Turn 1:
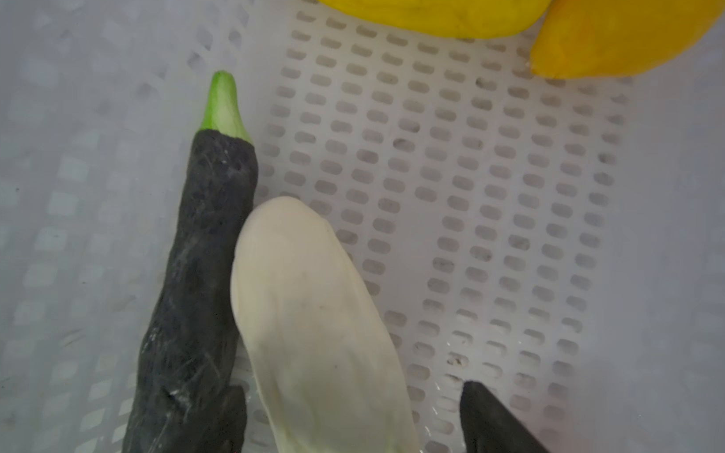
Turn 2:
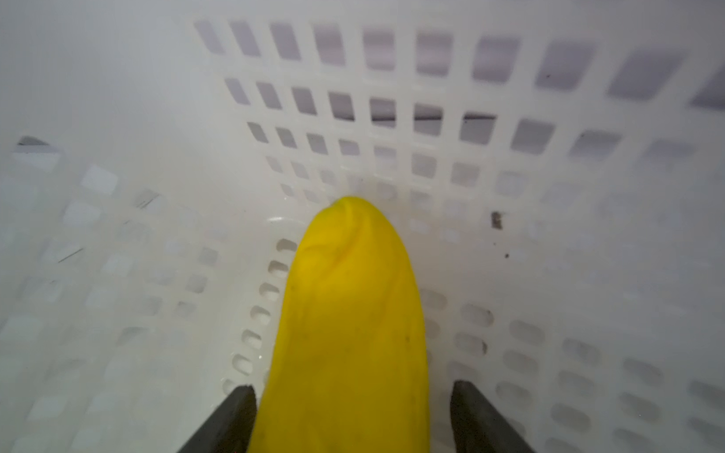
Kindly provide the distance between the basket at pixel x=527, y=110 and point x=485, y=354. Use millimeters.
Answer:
75
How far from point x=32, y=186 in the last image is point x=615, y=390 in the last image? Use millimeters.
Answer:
167
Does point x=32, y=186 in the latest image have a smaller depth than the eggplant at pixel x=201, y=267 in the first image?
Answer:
yes
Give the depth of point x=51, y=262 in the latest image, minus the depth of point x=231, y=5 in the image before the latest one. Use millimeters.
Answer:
-53
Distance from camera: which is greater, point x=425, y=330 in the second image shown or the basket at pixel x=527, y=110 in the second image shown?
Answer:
point x=425, y=330 in the second image shown
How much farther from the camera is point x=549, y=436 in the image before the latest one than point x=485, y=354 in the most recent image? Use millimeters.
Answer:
36
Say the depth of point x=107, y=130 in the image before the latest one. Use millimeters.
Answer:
95
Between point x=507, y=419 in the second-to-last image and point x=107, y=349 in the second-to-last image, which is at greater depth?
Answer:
point x=107, y=349 in the second-to-last image
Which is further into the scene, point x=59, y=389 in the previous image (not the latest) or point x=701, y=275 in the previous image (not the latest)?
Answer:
point x=701, y=275 in the previous image (not the latest)
